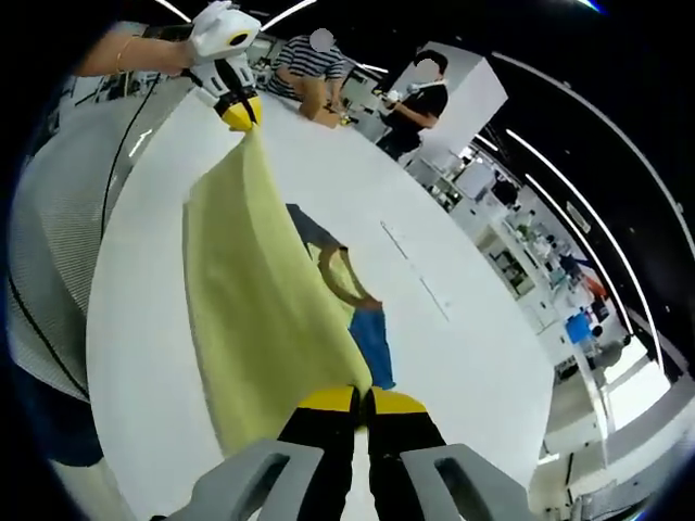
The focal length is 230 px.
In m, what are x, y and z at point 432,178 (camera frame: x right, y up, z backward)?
(0.928, 1.279, -2.574)

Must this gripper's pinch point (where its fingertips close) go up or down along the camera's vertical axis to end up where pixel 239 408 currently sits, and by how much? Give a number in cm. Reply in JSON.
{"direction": "down", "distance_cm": 5.5}

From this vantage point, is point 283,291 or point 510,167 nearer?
point 283,291

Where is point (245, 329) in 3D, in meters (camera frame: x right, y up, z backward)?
(-0.096, -0.042, -0.178)

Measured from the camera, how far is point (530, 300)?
1715 millimetres

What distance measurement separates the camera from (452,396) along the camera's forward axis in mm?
313

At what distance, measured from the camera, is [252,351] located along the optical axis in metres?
0.17

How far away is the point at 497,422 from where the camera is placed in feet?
1.06

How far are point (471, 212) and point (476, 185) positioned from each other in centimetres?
30.4

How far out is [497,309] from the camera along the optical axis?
63.5 cm

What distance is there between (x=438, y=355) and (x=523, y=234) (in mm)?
5110

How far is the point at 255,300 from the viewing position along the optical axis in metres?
0.17

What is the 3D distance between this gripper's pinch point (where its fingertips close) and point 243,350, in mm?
119

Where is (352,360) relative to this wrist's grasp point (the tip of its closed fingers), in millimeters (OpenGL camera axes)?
(-15, 9, -1)

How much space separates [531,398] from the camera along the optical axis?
17.20 inches

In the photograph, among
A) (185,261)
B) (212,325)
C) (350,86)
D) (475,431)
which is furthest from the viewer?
(350,86)

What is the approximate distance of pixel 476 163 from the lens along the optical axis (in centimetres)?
192.4

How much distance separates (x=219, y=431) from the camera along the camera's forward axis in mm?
141

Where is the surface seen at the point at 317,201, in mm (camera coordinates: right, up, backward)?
(-87, 169, -466)

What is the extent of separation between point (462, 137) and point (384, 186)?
2593mm

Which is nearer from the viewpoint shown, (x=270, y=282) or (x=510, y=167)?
(x=270, y=282)

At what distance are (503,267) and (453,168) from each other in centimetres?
277.4

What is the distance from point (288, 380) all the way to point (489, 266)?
0.96 m

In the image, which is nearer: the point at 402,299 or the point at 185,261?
the point at 185,261

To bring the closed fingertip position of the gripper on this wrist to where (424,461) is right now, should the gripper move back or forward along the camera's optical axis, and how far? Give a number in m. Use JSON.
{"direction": "back", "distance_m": 0.078}

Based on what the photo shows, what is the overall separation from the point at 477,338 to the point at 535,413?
12.67 inches

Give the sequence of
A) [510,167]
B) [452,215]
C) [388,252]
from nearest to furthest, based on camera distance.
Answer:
[388,252] < [452,215] < [510,167]
